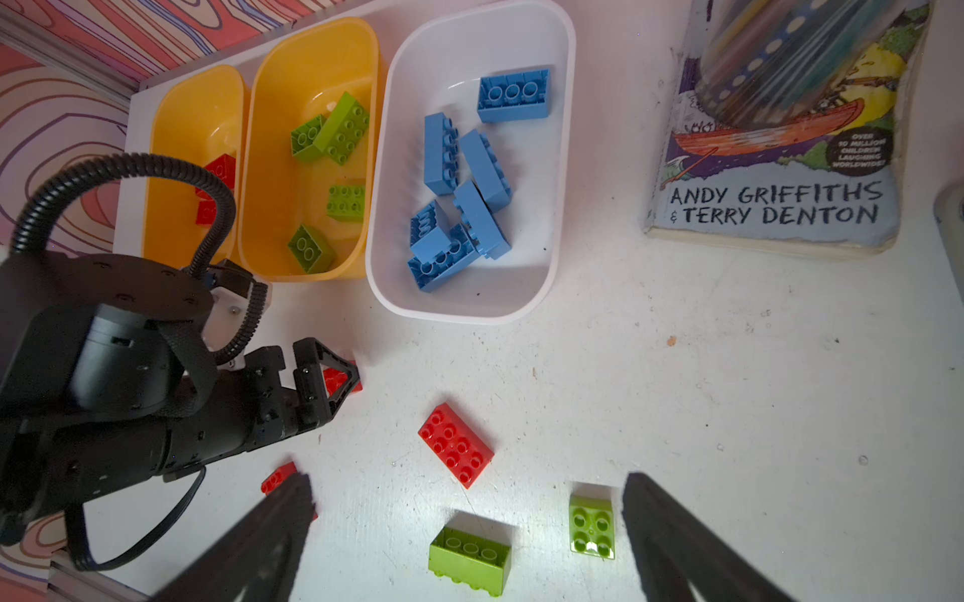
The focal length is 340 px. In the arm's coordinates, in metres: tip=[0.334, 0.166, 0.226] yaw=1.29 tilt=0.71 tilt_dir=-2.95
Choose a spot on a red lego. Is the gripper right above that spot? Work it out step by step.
Red lego: at (450, 437)
Where the gripper would land: (550, 399)
Offset right in the picture ≈ -0.085 m
Offset up in the picture ≈ -0.032 m
Picture right, in the arm's axes = (cos(yaw), sin(yaw)) = (cos(1.29), sin(1.29)) = (0.277, 0.961)
Picture up, in the arm's axes = (-sin(yaw), cos(yaw)) = (-0.961, 0.277)
Move = offset right × picture right + offset up × picture up = -0.085 × (0.277, 0.961) + (-0.032) × (-0.961, 0.277) = (0.007, -0.091) m
Target = tip + move = (0.334, 0.166) + (0.007, -0.091) = (0.341, 0.075) m
Length of the move = √(0.007² + (-0.091)²) = 0.091 m
Lined up (within 0.02 m)? 0.091 ≥ 0.02, so no
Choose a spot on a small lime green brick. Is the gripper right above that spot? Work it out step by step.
Small lime green brick: at (590, 512)
Where the gripper would land: (550, 399)
Offset right in the picture ≈ 0.030 m
Offset up in the picture ≈ -0.075 m
Picture right, in the arm's axes = (cos(yaw), sin(yaw)) = (cos(1.29), sin(1.29)) = (0.277, 0.961)
Picture up, in the arm's axes = (-sin(yaw), cos(yaw)) = (-0.961, 0.277)
Move = offset right × picture right + offset up × picture up = 0.030 × (0.277, 0.961) + (-0.075) × (-0.961, 0.277) = (0.080, 0.008) m
Target = tip + move = (0.334, 0.166) + (0.080, 0.008) = (0.414, 0.174) m
Length of the move = √(0.080² + 0.008²) = 0.080 m
Lined up (within 0.02 m)? 0.080 ≥ 0.02, so no
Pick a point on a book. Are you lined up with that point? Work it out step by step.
Book: at (795, 186)
Where the gripper would land: (550, 399)
Offset right in the picture ≈ 0.169 m
Offset up in the picture ≈ 0.140 m
Picture right, in the arm's axes = (cos(yaw), sin(yaw)) = (cos(1.29), sin(1.29)) = (0.277, 0.961)
Picture up, in the arm's axes = (-sin(yaw), cos(yaw)) = (-0.961, 0.277)
Move = offset right × picture right + offset up × picture up = 0.169 × (0.277, 0.961) + 0.140 × (-0.961, 0.277) = (-0.088, 0.201) m
Target = tip + move = (0.334, 0.166) + (-0.088, 0.201) = (0.246, 0.367) m
Length of the move = √((-0.088)² + 0.201²) = 0.219 m
Lined up (within 0.02 m)? 0.219 ≥ 0.02, so no
